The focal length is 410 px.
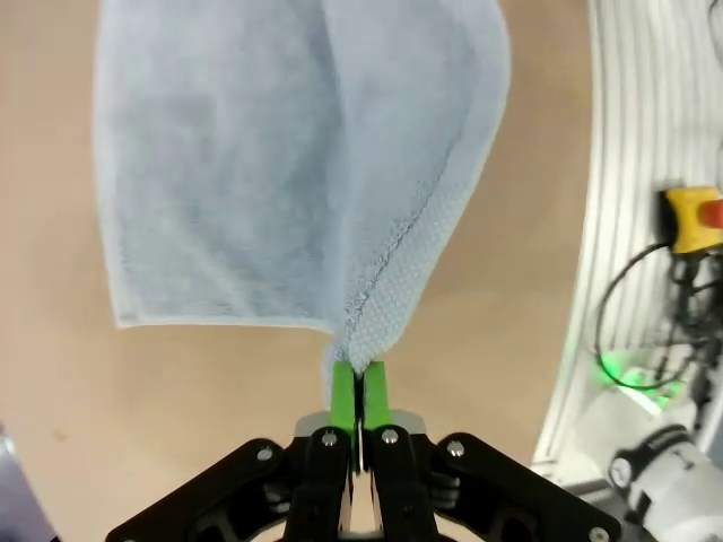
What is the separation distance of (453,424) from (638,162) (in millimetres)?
395

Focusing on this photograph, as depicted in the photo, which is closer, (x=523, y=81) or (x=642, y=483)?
(x=523, y=81)

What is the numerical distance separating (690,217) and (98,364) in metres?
0.661

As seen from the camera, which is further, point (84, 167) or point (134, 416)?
point (134, 416)

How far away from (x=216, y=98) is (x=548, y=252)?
0.276m

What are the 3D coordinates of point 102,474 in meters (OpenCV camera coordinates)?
(-0.282, 0.214, 0.350)

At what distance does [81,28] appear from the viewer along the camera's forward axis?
235mm

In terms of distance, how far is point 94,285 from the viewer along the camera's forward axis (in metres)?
0.293

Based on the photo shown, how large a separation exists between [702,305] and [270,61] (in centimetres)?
64.9

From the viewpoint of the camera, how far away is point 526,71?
0.860ft

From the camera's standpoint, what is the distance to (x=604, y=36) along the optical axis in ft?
1.235

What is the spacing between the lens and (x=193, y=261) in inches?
11.51

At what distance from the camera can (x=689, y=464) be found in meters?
0.320

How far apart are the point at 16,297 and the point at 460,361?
0.413m

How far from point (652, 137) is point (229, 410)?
1.897 ft

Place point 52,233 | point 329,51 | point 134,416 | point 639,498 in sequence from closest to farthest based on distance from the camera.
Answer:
point 329,51
point 52,233
point 134,416
point 639,498

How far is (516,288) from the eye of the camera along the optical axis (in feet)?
1.008

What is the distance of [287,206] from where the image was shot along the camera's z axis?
0.284m

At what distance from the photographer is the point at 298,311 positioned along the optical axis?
0.306 meters

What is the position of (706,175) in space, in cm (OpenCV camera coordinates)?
(50.2, -15.0, 42.5)

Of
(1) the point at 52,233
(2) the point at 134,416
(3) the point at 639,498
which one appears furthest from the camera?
(3) the point at 639,498

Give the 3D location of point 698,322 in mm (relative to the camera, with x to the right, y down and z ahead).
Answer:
(511, 65, 464)

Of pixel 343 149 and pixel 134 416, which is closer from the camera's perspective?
pixel 343 149
